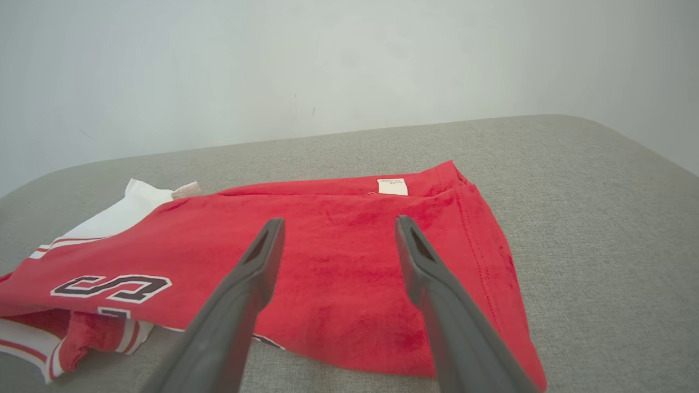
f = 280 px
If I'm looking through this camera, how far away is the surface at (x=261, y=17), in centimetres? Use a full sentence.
The surface at (x=261, y=17) is at a depth of 55.5cm.

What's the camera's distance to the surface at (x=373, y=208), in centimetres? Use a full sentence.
Along the camera's viewing axis, the surface at (x=373, y=208) is 23.7cm out.

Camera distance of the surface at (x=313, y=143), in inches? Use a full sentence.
Measured from the camera, the surface at (x=313, y=143) is 17.0in away.

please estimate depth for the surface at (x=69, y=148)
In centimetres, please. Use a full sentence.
Relative to the camera, the surface at (x=69, y=148) sits at a depth of 72.5cm.

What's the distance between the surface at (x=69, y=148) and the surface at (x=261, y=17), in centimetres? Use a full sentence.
The straight-line distance between the surface at (x=69, y=148) and the surface at (x=261, y=17) is 64.6cm.

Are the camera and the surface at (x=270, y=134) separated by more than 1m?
no

